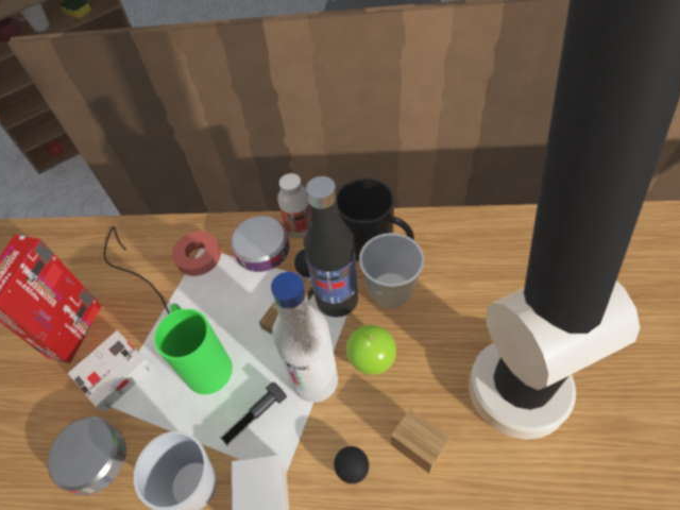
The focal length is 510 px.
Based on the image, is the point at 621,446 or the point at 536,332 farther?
the point at 621,446

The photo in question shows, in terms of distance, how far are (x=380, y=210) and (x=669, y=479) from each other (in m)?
0.462

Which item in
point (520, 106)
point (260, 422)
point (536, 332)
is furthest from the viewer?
point (520, 106)

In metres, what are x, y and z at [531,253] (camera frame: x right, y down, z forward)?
(0.154, -0.001, 0.425)

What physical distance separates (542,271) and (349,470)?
0.301 meters

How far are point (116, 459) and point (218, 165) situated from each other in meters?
0.758

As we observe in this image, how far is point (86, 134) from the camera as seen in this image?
1.120 m

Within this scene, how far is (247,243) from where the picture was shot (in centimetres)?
74.2

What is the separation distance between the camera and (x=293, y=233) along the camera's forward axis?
0.775 m

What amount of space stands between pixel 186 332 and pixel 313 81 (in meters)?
0.586

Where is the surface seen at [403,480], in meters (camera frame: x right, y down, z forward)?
(0.070, 0.253, 0.582)

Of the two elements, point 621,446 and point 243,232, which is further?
point 243,232

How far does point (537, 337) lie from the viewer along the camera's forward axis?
1.435 feet

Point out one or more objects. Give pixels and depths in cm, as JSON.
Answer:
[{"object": "bottle", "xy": [293, 205], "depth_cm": 72.4}, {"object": "bolt", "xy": [256, 411], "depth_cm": 61.6}]

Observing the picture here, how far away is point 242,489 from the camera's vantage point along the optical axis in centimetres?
55.0

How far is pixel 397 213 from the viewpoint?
0.800 meters

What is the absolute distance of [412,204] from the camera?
1295 mm

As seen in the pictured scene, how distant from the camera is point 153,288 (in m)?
0.747
